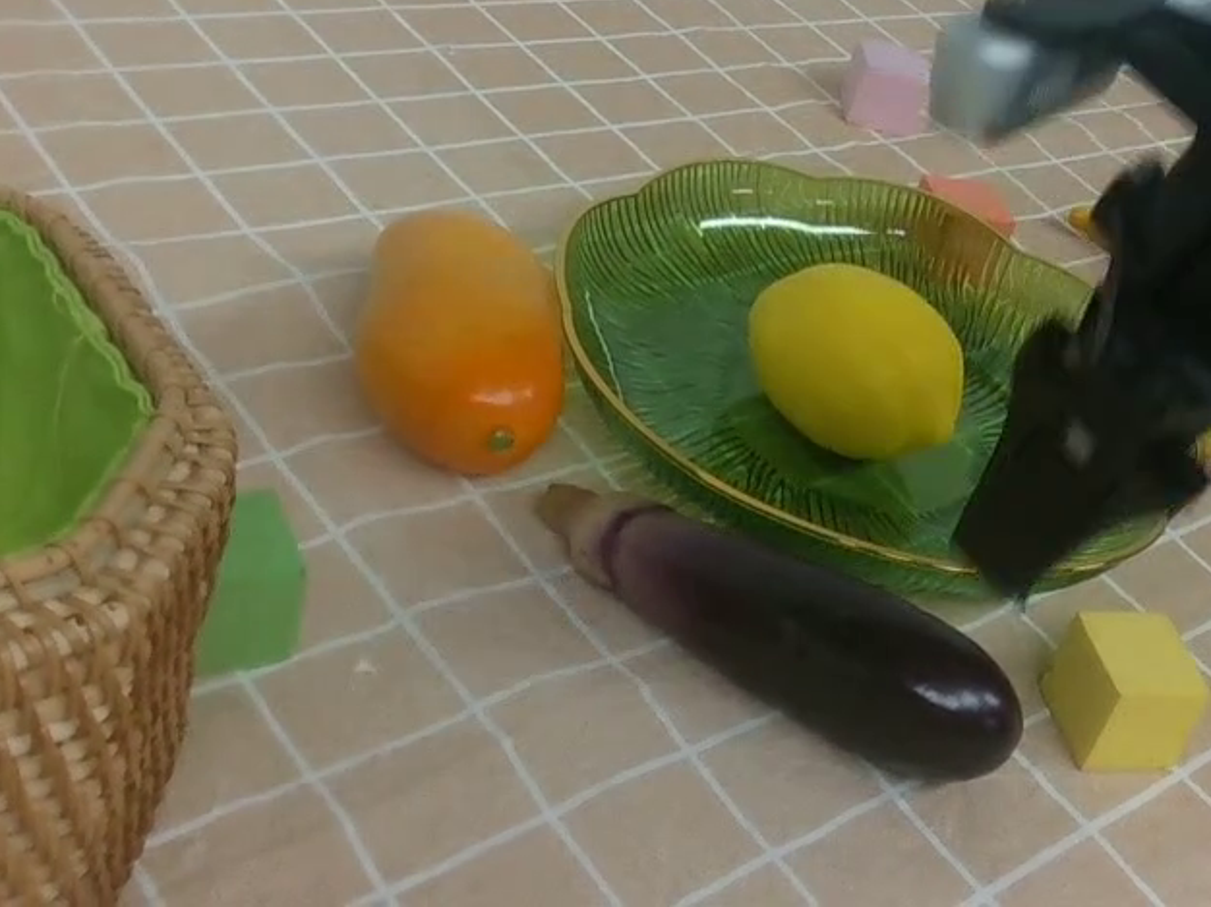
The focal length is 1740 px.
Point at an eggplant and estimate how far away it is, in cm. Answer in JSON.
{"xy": [832, 648], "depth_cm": 50.0}
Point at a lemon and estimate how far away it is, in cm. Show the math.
Pixel: (859, 362)
Endpoints: (753, 361), (962, 361)
Size in the image = 962 - 753 = 209 px
Physical size ≈ 8.0 cm
Depth = focal length × physical size / size in the image = 1740 × 8.0 / 209 = 66.6 cm
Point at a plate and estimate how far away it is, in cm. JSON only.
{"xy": [678, 246], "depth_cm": 73.2}
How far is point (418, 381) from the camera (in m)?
0.560
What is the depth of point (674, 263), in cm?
72.6
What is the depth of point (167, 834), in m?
0.445
